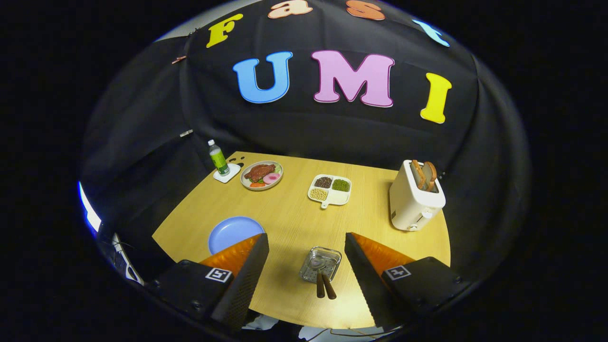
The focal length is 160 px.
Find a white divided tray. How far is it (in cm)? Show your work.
Position in the image: (331, 190)
Edge pixels: (308, 188), (349, 196)
Apparent size = √((349 − 308)² + (196 − 188)²) = 42 px
Actual size ≈ 16.4 cm
Distance = focal length × actual size ÷ apparent size = 160 × 16.4 ÷ 42 = 62.5 cm
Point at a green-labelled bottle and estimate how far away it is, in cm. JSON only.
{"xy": [219, 158], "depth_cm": 67.4}
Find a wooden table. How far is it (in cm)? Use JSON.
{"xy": [294, 223], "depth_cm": 48.8}
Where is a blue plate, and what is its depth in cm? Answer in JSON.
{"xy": [231, 232], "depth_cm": 45.1}
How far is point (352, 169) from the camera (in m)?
0.722
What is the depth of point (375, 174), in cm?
67.5
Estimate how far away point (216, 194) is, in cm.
62.8
